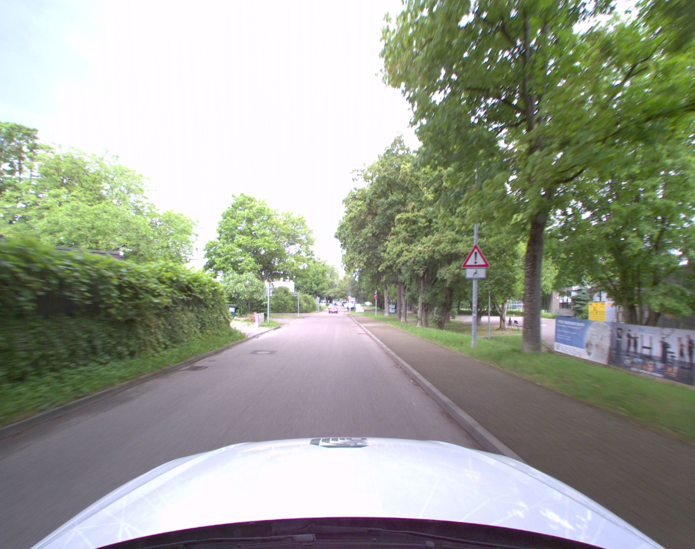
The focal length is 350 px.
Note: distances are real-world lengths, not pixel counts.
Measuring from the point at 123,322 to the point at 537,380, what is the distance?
8590mm

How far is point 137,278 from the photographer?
8.07 metres

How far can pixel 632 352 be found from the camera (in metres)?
13.6

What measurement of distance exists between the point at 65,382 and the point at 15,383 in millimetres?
671

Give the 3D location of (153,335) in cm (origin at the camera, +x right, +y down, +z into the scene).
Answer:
(-500, 155, 866)

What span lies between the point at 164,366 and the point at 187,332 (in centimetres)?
307

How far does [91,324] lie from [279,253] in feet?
108

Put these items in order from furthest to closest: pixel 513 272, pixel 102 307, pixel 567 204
pixel 513 272 > pixel 567 204 > pixel 102 307

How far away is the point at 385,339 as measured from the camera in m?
14.4

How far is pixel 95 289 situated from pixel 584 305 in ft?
147

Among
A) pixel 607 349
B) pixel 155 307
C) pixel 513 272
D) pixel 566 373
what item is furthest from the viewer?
pixel 513 272

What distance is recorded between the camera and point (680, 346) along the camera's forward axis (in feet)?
38.5

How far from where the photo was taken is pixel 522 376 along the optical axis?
21.5 ft

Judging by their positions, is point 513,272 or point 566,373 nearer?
point 566,373

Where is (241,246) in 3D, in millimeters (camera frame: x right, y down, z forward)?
(-12235, -3047, 39870)

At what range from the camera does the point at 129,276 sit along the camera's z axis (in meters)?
7.70

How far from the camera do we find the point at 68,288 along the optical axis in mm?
6475

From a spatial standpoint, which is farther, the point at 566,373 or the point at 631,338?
the point at 631,338

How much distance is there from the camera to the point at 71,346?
601 centimetres

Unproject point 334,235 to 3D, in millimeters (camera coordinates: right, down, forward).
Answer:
(-1100, -2927, 27791)

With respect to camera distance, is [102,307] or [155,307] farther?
[155,307]

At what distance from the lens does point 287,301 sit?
176ft

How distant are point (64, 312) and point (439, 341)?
10910 mm
